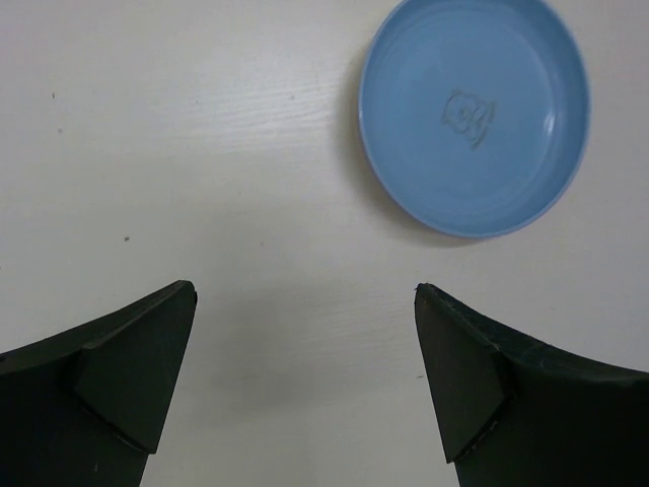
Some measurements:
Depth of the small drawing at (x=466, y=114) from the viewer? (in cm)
32.7 cm.
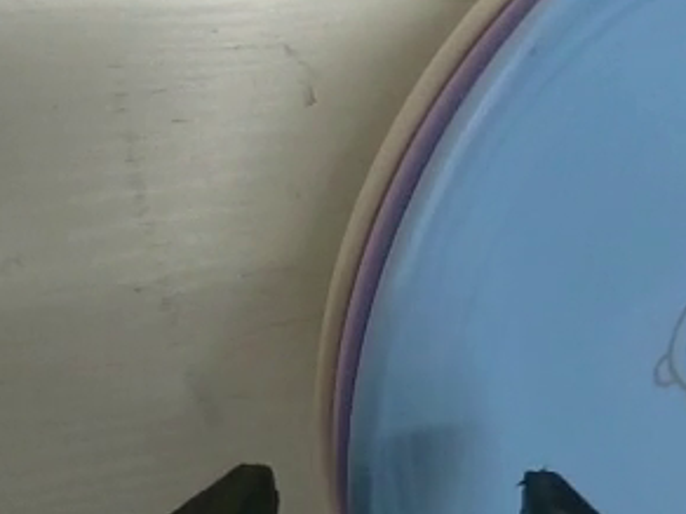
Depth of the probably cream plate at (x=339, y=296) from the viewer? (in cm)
15.4 cm.
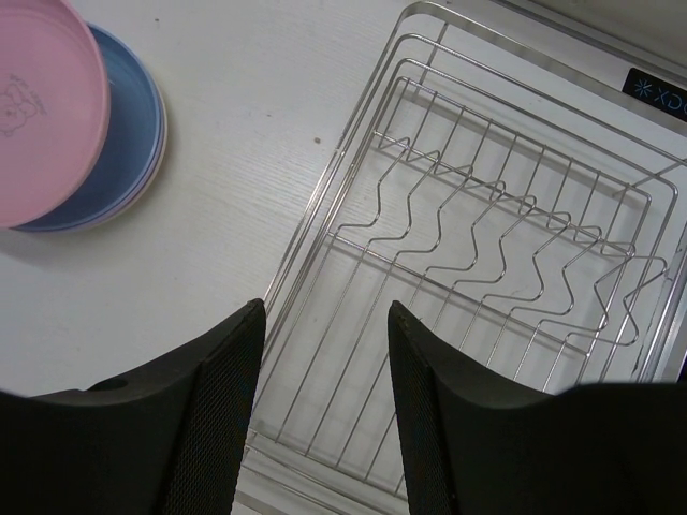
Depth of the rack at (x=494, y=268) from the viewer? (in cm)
42.0 cm.
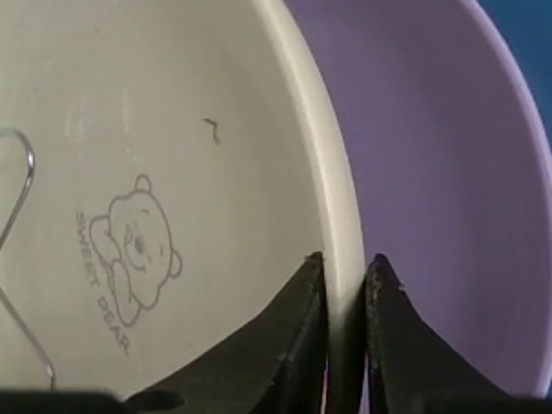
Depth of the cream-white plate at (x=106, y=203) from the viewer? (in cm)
20.4 cm.
